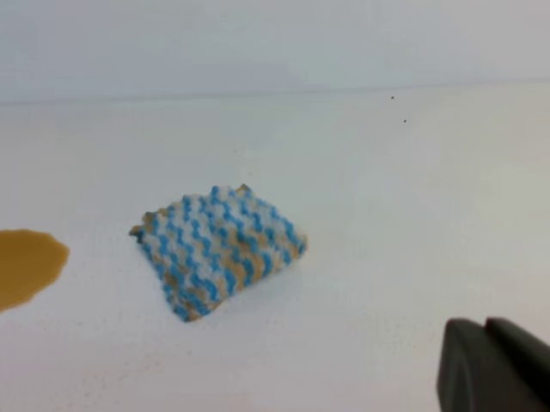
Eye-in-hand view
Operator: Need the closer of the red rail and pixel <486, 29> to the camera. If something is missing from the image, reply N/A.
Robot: N/A
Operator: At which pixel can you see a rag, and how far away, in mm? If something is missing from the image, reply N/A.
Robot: <219, 249>, 349 mm
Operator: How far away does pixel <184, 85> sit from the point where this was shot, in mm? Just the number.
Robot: 551
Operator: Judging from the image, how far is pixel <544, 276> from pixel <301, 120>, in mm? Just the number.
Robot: 260
